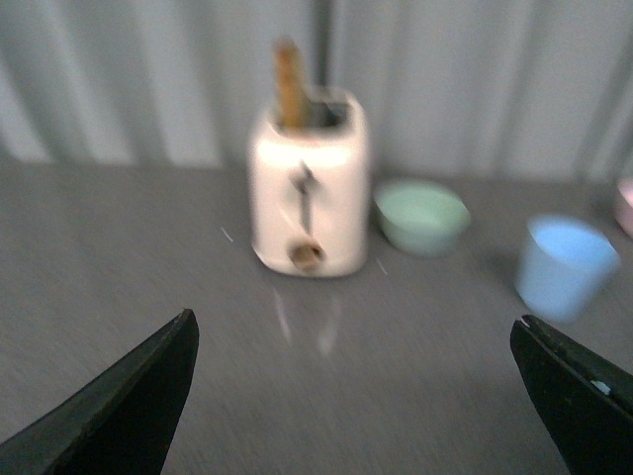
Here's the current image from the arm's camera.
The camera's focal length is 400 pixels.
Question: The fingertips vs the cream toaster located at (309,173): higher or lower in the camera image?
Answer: lower

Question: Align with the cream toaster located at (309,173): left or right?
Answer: left

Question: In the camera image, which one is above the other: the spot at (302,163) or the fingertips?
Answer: the spot at (302,163)

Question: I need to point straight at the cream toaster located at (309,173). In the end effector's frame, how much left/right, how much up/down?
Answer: left 0.015 m; down 0.061 m

